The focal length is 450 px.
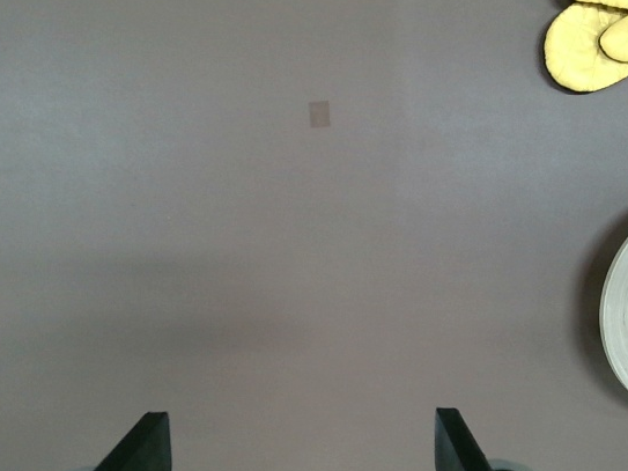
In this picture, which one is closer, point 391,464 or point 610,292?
point 610,292

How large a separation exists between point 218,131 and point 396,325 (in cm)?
32.3

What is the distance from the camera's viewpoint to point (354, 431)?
0.571 metres

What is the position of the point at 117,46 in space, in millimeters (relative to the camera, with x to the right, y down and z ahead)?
(-232, -223, 543)

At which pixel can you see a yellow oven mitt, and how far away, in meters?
[619, 30], 0.492 meters

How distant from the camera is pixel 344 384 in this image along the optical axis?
0.566 meters

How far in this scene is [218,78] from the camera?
1.775ft

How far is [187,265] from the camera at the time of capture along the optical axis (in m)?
0.562

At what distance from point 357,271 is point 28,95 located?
44.9cm

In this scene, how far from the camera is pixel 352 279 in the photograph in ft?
1.814

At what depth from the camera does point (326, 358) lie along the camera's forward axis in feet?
1.848

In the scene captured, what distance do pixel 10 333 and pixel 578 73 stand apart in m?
0.764

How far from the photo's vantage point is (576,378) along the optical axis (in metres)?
0.553

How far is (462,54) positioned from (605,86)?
170 mm

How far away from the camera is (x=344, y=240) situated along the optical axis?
549mm

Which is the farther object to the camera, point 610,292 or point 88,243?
point 88,243

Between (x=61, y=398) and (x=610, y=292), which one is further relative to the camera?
(x=61, y=398)

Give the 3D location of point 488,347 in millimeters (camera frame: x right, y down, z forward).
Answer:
(221, 142, 553)
